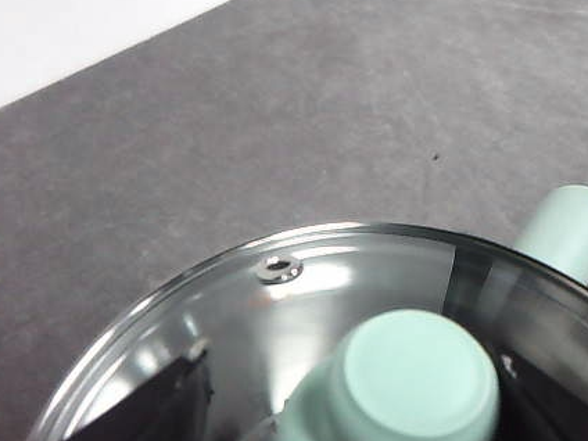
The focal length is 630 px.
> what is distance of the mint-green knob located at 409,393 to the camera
Around 10.5 cm
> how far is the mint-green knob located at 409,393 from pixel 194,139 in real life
Around 38.4 cm
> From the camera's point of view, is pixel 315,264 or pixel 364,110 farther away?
Pixel 364,110
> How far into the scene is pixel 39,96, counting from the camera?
Around 50.6 cm
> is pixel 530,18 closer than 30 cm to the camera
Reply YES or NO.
NO
